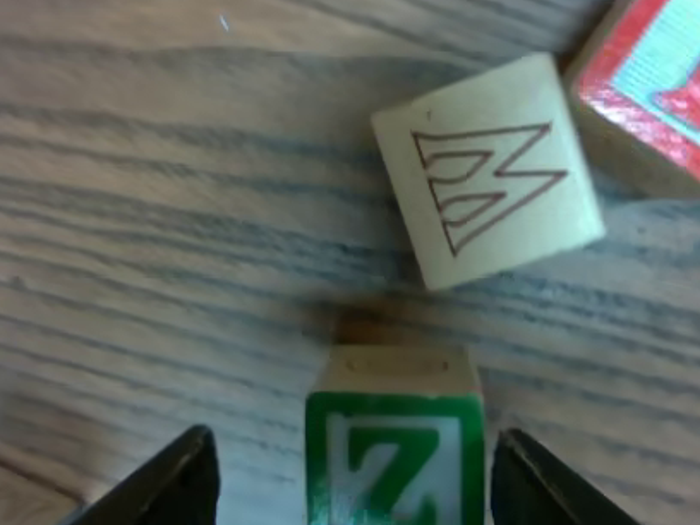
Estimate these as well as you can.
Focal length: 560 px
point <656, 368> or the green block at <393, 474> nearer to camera The green block at <393, 474>, it seems.
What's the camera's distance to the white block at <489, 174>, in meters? Depth: 0.086 m.
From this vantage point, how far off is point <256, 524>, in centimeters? Estimated at 13.2 cm.
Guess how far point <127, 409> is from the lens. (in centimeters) Its depth is about 13.3 cm.
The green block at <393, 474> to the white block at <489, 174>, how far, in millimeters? Close to 52 mm.
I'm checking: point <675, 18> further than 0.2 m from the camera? no
